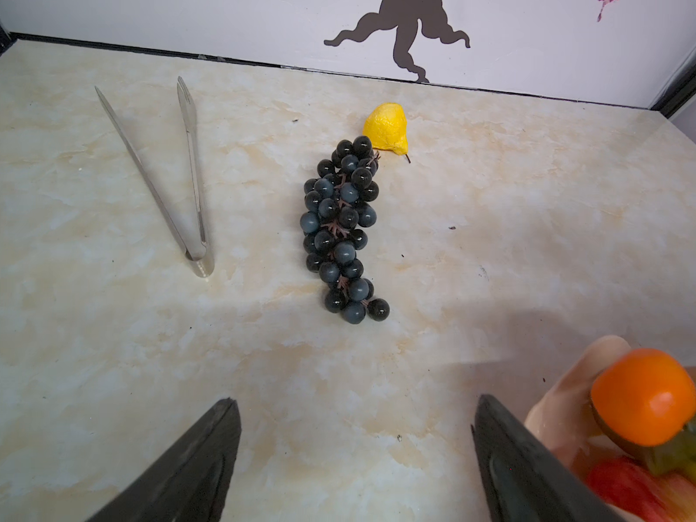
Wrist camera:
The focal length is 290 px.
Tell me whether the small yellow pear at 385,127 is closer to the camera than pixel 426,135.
Yes.

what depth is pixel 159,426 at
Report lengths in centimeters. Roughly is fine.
About 20 centimeters.

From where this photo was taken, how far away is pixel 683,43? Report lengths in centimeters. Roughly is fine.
About 53 centimeters.

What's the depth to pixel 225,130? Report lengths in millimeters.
About 353 millimeters.

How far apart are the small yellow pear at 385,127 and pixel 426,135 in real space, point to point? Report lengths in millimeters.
About 101 millimeters.

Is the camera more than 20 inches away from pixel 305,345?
No.

